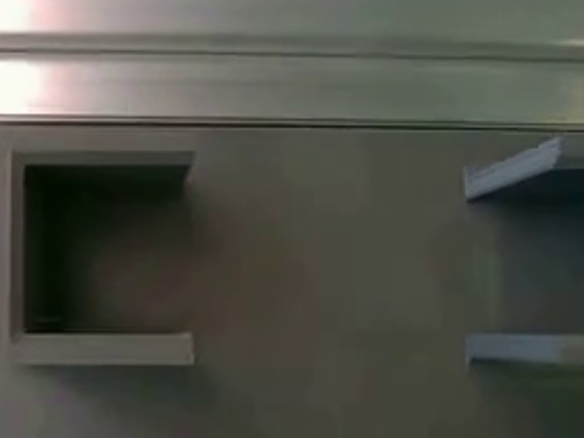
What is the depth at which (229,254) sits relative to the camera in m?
0.186

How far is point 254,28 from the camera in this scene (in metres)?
0.198

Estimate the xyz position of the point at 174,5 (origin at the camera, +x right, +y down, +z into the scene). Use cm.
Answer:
(-2.5, -4.5, 19.6)

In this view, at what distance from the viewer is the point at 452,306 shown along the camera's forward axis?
193 millimetres

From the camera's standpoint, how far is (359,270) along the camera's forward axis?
7.49 inches

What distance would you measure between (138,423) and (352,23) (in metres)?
0.096

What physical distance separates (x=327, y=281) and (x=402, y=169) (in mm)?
28

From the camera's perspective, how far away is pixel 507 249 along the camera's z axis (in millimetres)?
196

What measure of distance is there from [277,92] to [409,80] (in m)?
0.028

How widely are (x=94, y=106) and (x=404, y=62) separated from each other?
6.7cm

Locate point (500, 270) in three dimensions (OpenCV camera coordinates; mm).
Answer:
(42, 11, 195)

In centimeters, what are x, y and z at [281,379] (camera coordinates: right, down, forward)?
(-0.2, 3.3, 18.5)

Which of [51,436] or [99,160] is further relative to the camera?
[51,436]

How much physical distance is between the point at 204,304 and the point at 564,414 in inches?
3.07

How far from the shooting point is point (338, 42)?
7.93 inches

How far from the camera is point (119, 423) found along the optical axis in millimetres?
178

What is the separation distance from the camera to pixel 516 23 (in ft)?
0.685

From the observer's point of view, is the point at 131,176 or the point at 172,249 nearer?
the point at 131,176

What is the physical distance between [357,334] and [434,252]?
23mm

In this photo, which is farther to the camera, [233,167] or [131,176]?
[233,167]

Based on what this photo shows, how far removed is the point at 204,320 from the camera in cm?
18.3
